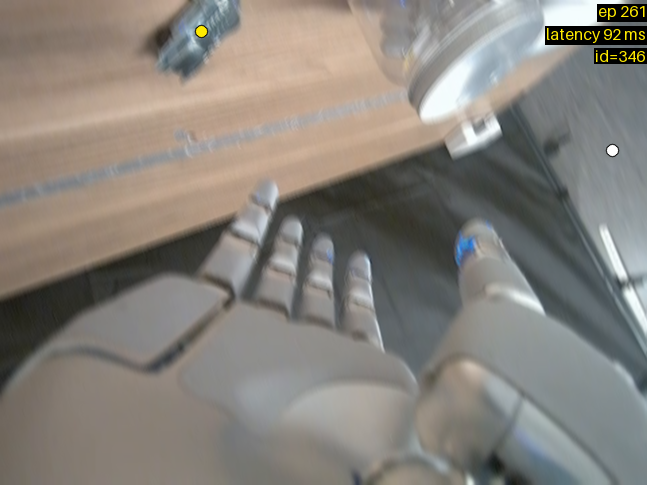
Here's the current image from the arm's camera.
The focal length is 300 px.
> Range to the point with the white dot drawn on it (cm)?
99.0cm.
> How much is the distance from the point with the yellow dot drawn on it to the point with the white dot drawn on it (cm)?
133.5cm.
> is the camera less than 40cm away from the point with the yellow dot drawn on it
Yes.
